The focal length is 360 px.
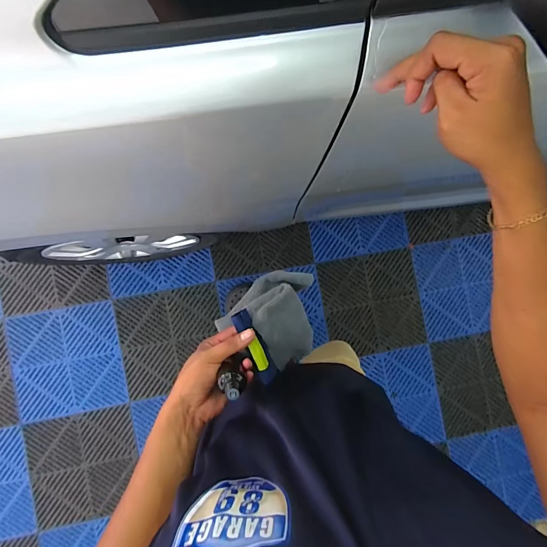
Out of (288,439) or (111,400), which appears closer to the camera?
(288,439)

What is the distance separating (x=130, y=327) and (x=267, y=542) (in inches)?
50.76

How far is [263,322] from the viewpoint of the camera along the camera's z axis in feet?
1.582

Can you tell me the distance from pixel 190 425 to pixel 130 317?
1.057 m

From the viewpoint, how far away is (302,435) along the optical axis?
35.5 centimetres

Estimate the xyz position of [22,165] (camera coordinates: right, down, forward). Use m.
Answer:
(-1.260, -0.541, 1.789)

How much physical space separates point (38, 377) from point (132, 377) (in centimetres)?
35.2

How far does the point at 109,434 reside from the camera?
4.561ft

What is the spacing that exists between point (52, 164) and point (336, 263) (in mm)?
1496

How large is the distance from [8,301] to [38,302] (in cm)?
11.5

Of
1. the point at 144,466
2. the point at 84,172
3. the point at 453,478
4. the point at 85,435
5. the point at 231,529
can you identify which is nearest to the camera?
the point at 231,529

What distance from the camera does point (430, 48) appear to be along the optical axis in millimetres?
271

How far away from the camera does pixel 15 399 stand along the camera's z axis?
135.8cm

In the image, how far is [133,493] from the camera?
397 millimetres

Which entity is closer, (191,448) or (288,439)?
(288,439)

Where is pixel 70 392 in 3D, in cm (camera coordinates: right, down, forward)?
(-78.5, 45.9, 137.7)

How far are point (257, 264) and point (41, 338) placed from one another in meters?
0.883

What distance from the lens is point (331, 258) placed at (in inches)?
57.52

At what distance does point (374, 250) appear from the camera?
1.469 metres

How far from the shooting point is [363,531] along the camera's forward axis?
0.228 metres

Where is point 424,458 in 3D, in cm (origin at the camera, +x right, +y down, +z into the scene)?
(12.8, 15.6, 30.0)

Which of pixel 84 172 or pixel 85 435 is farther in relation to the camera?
pixel 84 172

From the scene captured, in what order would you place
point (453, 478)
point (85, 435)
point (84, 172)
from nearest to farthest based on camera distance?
point (453, 478) → point (85, 435) → point (84, 172)
